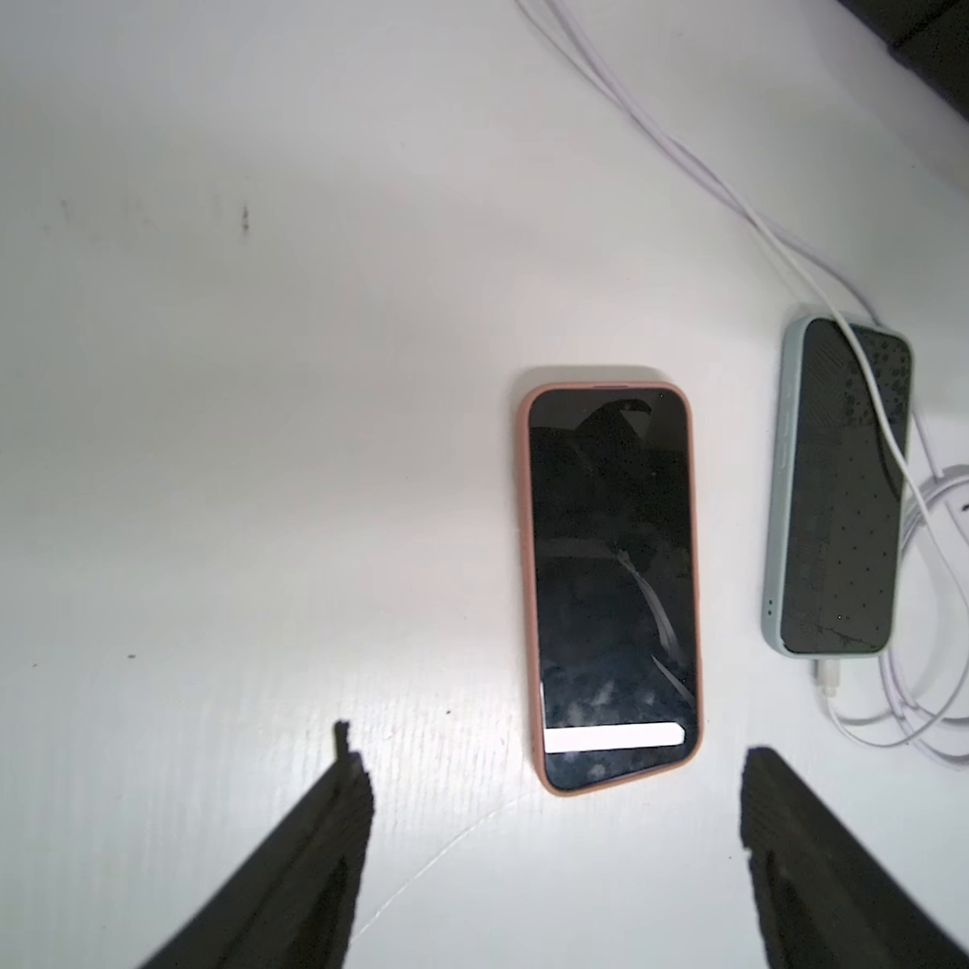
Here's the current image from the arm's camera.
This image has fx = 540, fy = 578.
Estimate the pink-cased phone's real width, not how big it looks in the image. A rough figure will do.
72 millimetres
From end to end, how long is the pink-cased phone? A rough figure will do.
150 millimetres
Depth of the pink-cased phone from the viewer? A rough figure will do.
215 millimetres
